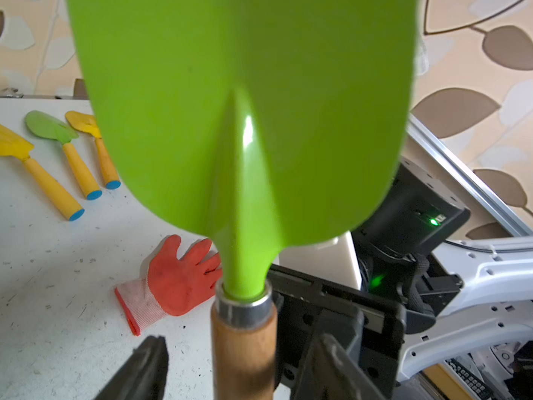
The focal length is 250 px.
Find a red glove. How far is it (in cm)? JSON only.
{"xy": [179, 286], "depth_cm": 41.0}
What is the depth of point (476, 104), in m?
0.51
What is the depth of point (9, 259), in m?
0.30
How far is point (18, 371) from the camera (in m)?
0.25
